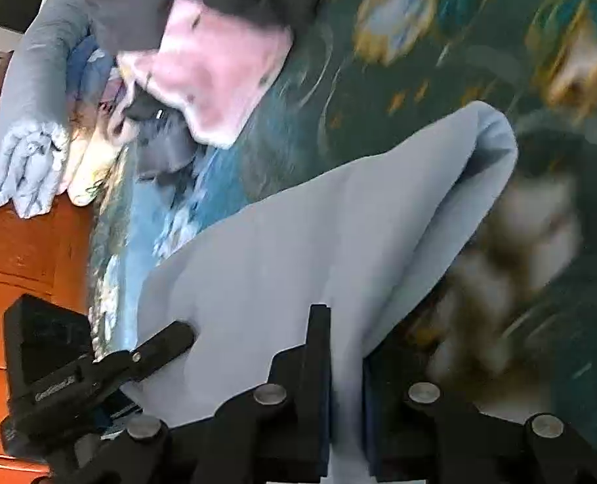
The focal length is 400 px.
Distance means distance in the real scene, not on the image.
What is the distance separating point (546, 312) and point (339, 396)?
0.090 meters

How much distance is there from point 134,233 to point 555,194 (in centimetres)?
73.6

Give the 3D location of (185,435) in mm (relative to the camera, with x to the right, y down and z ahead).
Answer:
(-24, 41, 75)

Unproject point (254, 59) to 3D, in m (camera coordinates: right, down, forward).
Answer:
(-0.042, -0.162, 0.332)

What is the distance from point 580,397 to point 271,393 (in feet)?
0.369

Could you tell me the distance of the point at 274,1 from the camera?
0.304m

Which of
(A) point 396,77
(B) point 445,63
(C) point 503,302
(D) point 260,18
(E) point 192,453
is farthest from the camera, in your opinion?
(D) point 260,18

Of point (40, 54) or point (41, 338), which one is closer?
point (41, 338)

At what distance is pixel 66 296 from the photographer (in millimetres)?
1124

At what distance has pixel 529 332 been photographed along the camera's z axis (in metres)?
0.134

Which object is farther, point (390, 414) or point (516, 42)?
point (516, 42)

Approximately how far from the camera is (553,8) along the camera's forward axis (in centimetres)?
13.4

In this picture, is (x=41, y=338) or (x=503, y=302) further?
(x=41, y=338)

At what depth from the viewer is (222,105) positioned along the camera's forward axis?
0.369 meters

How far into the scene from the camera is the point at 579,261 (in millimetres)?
121

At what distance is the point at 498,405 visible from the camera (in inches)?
5.45

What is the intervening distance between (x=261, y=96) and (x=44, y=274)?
43.25 inches

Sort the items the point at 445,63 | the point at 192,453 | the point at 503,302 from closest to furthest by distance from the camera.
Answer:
1. the point at 192,453
2. the point at 503,302
3. the point at 445,63

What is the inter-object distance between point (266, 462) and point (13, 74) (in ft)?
4.098

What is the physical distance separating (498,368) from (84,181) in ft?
4.241

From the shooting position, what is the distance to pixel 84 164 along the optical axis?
1083 mm

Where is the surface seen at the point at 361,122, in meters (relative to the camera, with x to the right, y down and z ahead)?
(0.039, -0.074, 0.240)

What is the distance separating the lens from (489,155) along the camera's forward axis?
114 mm
